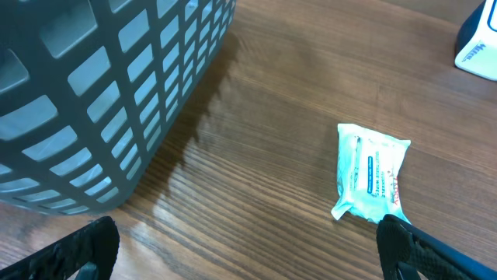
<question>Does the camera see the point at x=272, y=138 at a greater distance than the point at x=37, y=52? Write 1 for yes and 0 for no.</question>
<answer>1</answer>
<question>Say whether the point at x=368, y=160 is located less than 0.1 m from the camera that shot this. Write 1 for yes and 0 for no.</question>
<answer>0</answer>
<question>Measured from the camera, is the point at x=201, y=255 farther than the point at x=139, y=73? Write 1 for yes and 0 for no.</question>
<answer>1</answer>
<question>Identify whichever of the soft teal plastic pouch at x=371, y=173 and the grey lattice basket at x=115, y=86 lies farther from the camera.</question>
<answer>The soft teal plastic pouch.</answer>
